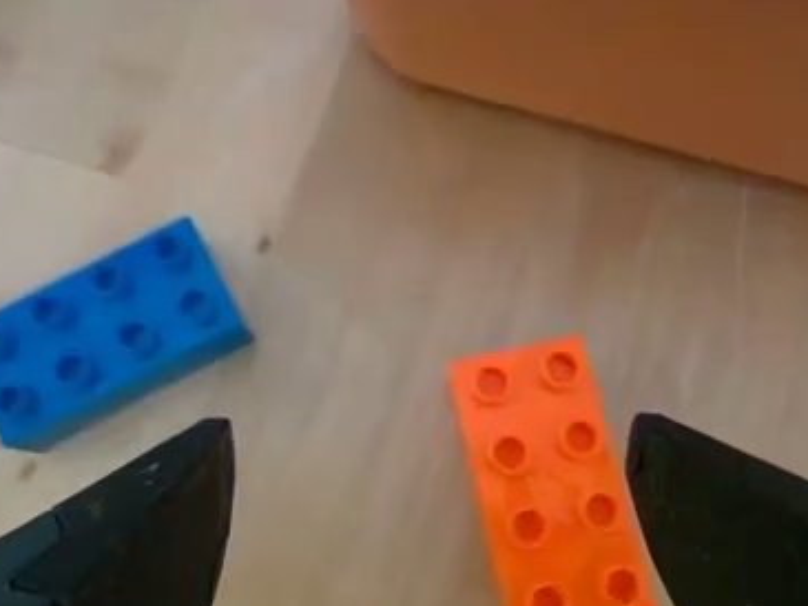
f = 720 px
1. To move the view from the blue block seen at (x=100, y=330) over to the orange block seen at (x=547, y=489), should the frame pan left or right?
Right.
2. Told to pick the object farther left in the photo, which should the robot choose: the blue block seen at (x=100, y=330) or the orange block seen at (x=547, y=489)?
The blue block.
